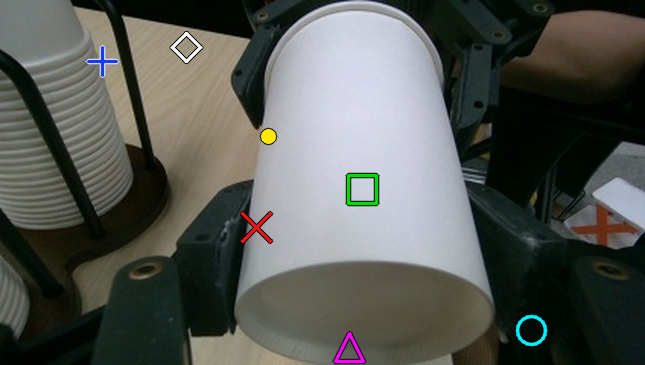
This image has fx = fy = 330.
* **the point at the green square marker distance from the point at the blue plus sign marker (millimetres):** 430
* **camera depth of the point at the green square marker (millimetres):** 60
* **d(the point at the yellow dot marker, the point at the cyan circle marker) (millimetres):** 73
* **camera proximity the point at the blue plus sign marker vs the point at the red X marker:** point at the red X marker
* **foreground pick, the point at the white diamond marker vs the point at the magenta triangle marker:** point at the magenta triangle marker
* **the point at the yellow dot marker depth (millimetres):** 83
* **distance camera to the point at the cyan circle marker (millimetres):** 68
